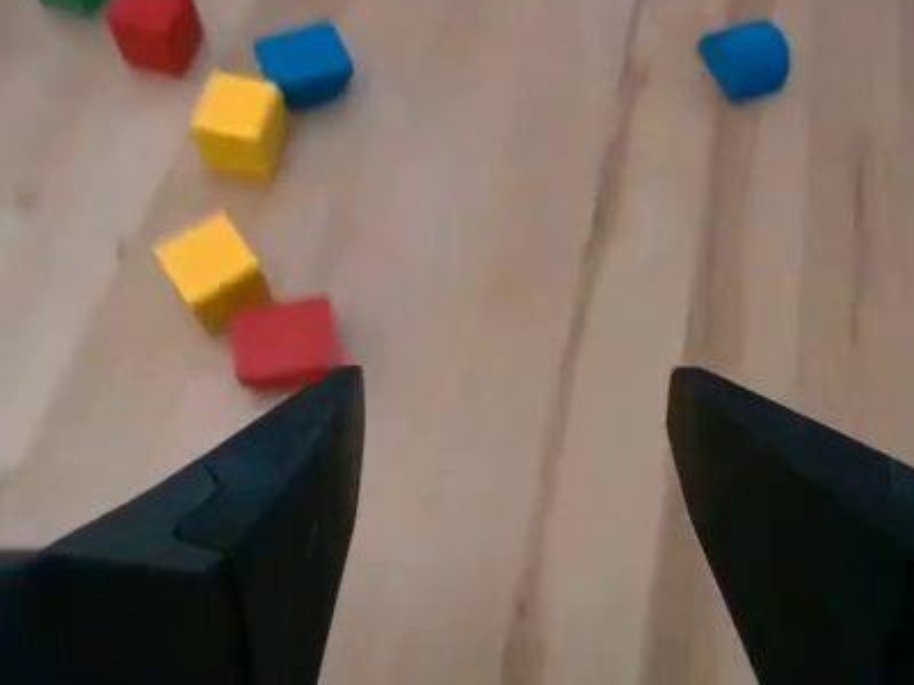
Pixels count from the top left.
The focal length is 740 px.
Dragging the yellow cube at (213, 266) to the left in the image: toward the centre or away from the centre?
a) toward the centre
b) away from the centre
b

If the photo were mistakenly rotated 180 degrees and then flipped left-to-right, which side of centre would the blue cube at (305, 58) be on, right or left?
a) right
b) left
b

To reach the yellow cube at (213, 266) from the image centre, should the gripper move towards or away from the image's left edge?
a) towards
b) away from
a

Suppose a toss meant for the blue cube at (305, 58) hit the red block at (156, 30) instead. Did it go wide to the left or right of the target, as seen by the camera?
a) right
b) left
b

